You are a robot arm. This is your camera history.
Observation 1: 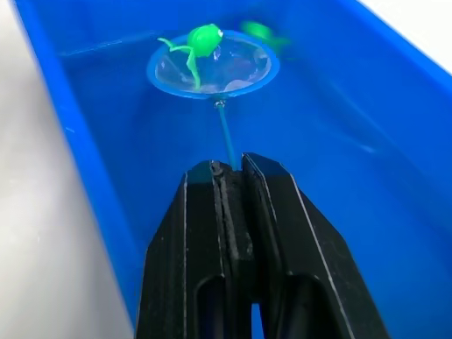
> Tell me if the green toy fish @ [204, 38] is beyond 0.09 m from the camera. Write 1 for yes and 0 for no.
1
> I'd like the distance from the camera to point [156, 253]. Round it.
Relative to the camera, point [156, 253] sits at a depth of 0.06 m.
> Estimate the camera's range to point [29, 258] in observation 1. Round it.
Point [29, 258] in observation 1 is at a depth of 0.18 m.
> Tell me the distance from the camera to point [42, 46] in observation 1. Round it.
By my estimate, point [42, 46] in observation 1 is 0.17 m from the camera.
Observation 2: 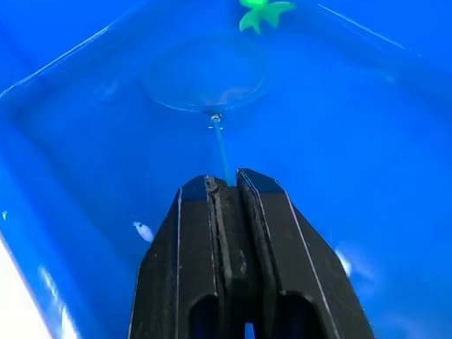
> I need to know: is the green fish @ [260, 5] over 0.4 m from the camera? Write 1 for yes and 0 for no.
0
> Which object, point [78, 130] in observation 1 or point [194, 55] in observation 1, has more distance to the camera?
Measured from the camera, the farther of point [78, 130] in observation 1 and point [194, 55] in observation 1 is point [194, 55] in observation 1.
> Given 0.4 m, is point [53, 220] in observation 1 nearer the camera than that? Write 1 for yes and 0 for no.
1
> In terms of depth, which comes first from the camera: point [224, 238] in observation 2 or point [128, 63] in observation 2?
Of point [224, 238] in observation 2 and point [128, 63] in observation 2, the camera is closer to point [224, 238] in observation 2.
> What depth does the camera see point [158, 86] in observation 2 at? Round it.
The camera sees point [158, 86] in observation 2 at a depth of 0.18 m.
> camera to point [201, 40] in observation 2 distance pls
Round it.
The distance between the camera and point [201, 40] in observation 2 comes out to 0.19 m.
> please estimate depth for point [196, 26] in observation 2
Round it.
The distance from the camera to point [196, 26] in observation 2 is 0.20 m.
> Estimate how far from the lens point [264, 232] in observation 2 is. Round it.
The estimated depth of point [264, 232] in observation 2 from the camera is 0.07 m.
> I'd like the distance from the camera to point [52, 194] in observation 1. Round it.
Measured from the camera, point [52, 194] in observation 1 is 0.20 m away.
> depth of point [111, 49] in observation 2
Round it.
The distance from the camera to point [111, 49] in observation 2 is 0.19 m.
